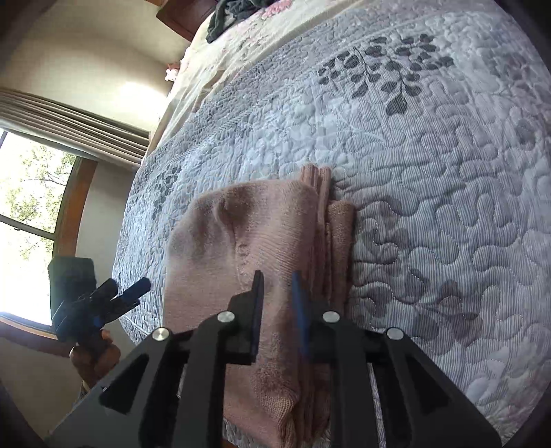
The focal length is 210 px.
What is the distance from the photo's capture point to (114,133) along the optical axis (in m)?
1.07

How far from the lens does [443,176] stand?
0.12 m

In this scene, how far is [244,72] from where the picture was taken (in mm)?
430

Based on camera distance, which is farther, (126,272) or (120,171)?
(120,171)

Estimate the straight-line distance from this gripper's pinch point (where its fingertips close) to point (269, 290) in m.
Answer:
0.02

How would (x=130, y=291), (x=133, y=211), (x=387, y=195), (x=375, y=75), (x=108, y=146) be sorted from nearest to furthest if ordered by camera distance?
(x=387, y=195)
(x=375, y=75)
(x=130, y=291)
(x=133, y=211)
(x=108, y=146)

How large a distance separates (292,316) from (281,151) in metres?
0.21

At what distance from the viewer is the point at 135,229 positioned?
651 millimetres

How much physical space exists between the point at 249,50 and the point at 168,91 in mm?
1571

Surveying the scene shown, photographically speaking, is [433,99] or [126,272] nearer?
[433,99]

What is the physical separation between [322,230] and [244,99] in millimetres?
403

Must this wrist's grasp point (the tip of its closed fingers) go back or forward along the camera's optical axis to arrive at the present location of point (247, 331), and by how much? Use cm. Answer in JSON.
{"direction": "back", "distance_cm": 5.4}

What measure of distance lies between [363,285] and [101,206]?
1.61 metres

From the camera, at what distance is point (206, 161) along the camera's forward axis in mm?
436

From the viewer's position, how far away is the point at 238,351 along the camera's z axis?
6.6 cm

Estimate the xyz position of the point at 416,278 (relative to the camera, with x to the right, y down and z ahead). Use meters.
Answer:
(0.100, 0.037, 0.123)

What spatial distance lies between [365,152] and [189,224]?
0.19 meters

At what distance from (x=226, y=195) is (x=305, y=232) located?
8.4 cm

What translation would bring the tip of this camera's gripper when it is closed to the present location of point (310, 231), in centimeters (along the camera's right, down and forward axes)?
(2.3, -3.3, 1.7)

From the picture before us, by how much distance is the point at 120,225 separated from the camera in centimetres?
119.3

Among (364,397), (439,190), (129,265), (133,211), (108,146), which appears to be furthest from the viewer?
(108,146)

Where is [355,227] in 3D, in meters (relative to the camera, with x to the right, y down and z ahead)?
(0.066, 0.001, 0.167)

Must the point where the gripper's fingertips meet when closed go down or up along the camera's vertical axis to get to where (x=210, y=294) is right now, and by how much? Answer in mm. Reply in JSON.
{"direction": "down", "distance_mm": 29}

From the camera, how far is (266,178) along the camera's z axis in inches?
10.76

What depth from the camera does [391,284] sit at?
13.4cm

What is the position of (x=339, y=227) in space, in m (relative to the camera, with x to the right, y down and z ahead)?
(0.051, 0.002, 0.167)

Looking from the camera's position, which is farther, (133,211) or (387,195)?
(133,211)
